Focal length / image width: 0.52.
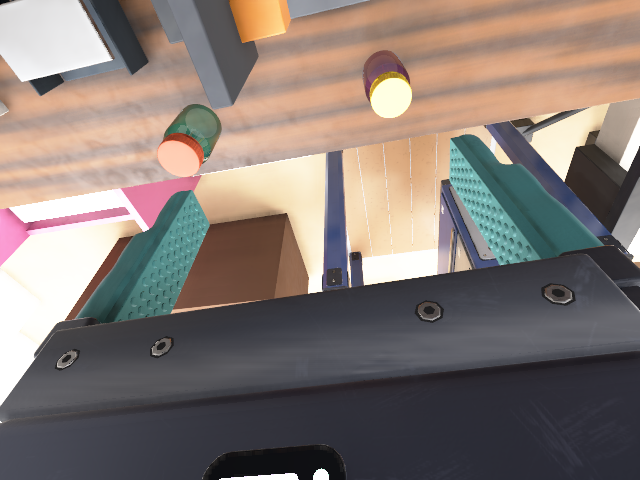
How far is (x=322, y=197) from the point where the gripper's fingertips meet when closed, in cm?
134.2

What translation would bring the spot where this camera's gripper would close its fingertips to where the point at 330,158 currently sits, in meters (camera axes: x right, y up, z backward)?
(0.031, 0.218, -0.867)

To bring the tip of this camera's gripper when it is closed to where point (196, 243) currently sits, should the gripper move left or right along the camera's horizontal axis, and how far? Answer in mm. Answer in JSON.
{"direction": "left", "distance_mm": 53}

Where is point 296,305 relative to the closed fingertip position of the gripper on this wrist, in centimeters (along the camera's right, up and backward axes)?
(-0.4, -3.7, 8.4)

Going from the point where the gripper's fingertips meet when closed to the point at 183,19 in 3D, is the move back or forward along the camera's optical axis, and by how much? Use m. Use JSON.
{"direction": "forward", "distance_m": 0.074}

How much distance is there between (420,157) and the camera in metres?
1.163

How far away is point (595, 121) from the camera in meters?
1.229

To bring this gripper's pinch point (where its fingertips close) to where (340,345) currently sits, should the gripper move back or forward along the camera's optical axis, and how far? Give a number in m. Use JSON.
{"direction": "back", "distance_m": 0.093}

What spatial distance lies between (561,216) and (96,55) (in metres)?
0.456

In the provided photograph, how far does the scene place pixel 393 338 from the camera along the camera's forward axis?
0.186 ft

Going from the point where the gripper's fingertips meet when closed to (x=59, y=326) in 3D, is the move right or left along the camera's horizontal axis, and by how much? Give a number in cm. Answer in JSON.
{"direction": "left", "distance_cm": 7.0}

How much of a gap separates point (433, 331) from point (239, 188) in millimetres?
1470

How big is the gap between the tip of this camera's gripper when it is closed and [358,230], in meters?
1.253

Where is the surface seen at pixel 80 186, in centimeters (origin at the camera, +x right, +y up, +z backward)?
(-40.0, 8.9, -57.3)

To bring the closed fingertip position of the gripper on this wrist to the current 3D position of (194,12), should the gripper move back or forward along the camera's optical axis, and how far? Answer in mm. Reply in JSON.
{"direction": "forward", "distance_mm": 71}

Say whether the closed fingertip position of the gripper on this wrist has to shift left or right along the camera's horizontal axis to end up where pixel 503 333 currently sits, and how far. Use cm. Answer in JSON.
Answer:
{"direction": "right", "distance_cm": 2.9}

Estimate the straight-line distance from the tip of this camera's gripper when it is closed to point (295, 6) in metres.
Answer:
0.338

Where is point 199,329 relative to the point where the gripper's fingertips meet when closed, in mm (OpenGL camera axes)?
(-23, -42, 83)

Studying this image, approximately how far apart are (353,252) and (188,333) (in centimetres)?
141.9

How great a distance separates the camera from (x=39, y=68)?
379 millimetres
